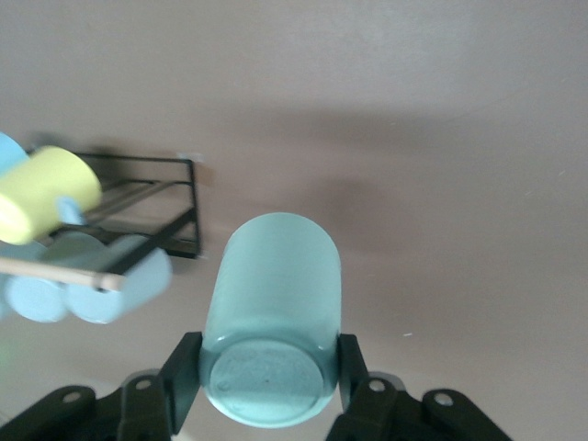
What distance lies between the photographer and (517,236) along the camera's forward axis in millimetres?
390

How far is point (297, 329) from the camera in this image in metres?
0.130

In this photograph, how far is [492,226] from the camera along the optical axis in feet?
1.284

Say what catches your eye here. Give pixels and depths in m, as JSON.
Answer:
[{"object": "cup", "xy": [274, 294], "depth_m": 0.143}, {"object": "rack", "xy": [175, 197], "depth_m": 0.449}]

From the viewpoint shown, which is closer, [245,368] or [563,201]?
[245,368]

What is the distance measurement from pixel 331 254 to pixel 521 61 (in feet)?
0.941

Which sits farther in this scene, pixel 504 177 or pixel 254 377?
pixel 504 177

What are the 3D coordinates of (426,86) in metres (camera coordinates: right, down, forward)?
(0.129, -0.134, 0.350)

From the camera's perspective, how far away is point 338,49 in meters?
0.352

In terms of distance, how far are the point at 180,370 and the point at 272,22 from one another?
1.116ft

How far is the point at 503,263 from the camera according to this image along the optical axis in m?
0.406

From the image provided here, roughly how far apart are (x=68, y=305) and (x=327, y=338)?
0.304 meters

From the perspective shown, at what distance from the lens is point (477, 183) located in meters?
0.377

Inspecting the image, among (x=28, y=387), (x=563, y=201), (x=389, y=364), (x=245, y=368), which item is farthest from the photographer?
(x=28, y=387)

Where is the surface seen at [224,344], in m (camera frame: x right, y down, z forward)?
(-0.026, 0.045, 0.130)

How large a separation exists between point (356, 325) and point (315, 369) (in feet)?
1.197

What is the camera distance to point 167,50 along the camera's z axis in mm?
383

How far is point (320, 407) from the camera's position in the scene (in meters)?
0.141
